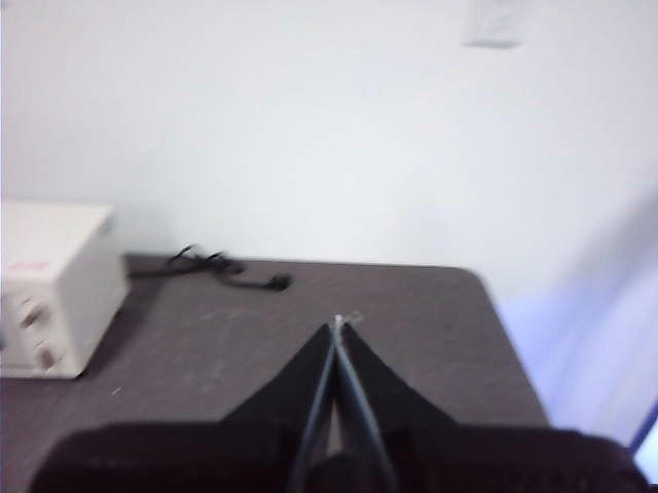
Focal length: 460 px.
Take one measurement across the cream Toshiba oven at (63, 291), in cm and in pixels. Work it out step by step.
Real size ≈ 26.9 cm
Opposite edges: (63, 377), (64, 204)
Size in pixels = √((64 − 63)² + (377 − 204)²) = 173 px
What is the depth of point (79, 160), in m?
0.889
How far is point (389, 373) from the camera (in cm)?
10.0
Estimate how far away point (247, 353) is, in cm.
78.6
